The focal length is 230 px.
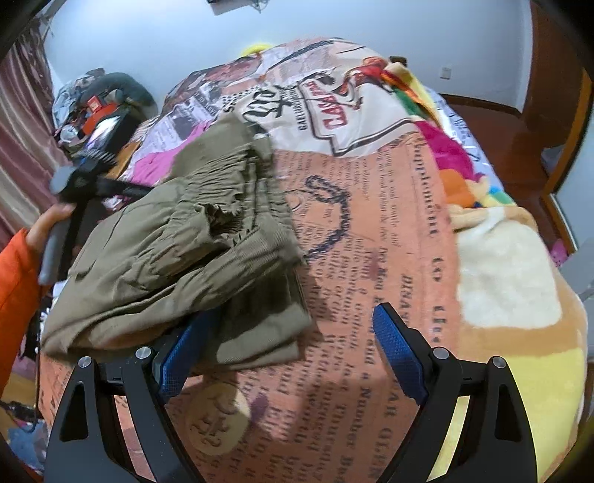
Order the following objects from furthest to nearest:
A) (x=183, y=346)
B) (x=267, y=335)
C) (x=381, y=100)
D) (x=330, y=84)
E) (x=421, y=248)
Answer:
(x=330, y=84) > (x=381, y=100) > (x=421, y=248) > (x=267, y=335) > (x=183, y=346)

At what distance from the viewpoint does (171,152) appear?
48.0 cm

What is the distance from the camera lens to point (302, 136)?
0.31m

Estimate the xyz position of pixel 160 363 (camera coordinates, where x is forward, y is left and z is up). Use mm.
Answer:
(63, 45, -41)

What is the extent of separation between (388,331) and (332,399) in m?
0.05

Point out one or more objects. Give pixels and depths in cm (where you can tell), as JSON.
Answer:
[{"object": "olive pants", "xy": [193, 237]}, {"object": "bed blanket", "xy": [375, 230], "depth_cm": 20.2}]

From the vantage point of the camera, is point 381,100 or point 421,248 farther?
point 381,100

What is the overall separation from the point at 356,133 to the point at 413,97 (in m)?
0.19

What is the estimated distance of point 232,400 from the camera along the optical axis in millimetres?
95

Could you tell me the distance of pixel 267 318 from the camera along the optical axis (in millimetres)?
115

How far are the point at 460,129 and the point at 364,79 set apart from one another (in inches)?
7.22

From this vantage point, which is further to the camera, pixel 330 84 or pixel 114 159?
pixel 330 84

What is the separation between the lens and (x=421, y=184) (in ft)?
0.70

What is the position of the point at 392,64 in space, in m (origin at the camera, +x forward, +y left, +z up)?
(0.306, -0.198, 0.354)

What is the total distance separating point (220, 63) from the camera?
108.0cm

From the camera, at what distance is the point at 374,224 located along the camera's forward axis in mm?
209

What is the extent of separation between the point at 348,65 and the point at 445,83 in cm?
143.3

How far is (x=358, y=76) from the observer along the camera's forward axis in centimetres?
30.8
